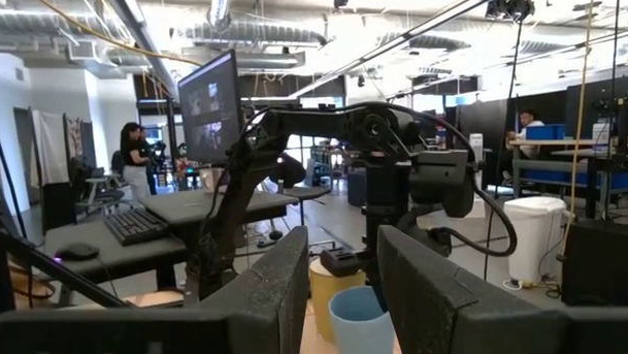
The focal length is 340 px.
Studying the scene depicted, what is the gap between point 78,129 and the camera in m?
4.96

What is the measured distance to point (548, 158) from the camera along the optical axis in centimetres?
355.4

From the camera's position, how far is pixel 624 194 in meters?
3.43

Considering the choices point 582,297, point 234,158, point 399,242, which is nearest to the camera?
point 399,242

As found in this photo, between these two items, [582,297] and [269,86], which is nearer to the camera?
[582,297]

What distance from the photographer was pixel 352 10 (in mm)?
4680

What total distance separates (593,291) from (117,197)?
207.17 inches

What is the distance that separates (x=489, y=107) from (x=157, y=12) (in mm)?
4694

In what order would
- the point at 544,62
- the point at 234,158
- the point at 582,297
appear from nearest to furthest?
the point at 234,158, the point at 582,297, the point at 544,62

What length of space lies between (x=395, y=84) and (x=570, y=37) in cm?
267.3

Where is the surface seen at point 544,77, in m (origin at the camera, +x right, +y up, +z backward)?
(3.707, 1.588, -5.339)

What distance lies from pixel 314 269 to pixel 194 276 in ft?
1.08

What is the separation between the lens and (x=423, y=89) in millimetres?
5651

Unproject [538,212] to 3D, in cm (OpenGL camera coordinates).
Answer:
(169.1, -26.4, -249.5)

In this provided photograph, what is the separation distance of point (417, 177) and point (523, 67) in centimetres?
616.4

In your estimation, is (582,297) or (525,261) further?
(525,261)

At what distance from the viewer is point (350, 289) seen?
491mm

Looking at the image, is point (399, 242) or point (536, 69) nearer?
point (399, 242)

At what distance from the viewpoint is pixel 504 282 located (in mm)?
2742

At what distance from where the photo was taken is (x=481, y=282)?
68mm

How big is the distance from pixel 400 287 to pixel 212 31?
492.1 centimetres

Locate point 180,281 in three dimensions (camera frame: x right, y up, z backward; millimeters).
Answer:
(-398, -312, -997)

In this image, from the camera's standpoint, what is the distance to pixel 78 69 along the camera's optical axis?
16.970 ft
